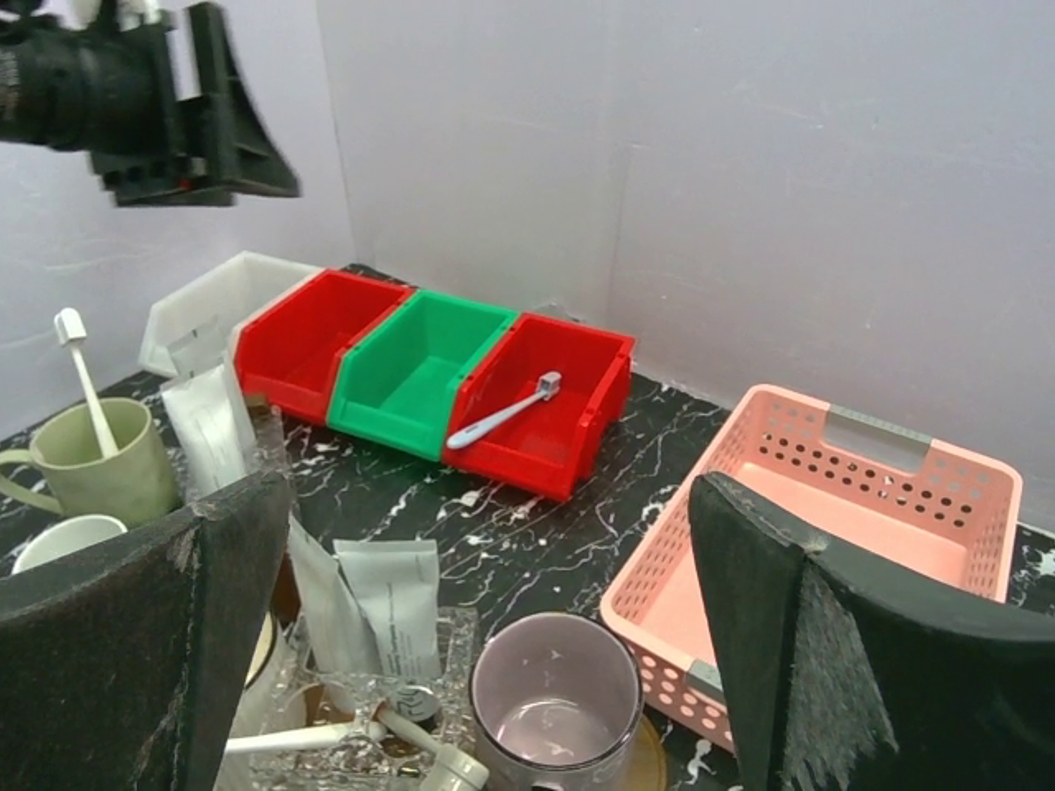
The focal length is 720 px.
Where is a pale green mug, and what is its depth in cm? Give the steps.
Position in the image: (121, 485)
Endpoints: (16, 500), (162, 444)
Apparent size = sqrt((162 - 16)^2 + (500 - 444)^2) = 156 px
Actual size ≈ 12.6 cm
Distance = focal length * actual size / apparent size = 720 * 12.6 / 156 = 58.2 cm
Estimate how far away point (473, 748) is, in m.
0.359
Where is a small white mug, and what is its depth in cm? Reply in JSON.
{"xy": [56, 539], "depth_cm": 47.4}
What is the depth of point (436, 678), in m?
0.379
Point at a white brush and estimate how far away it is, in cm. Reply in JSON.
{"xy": [71, 333], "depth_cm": 57.3}
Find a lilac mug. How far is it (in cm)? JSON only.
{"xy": [557, 688], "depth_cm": 42.3}
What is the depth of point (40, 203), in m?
0.657
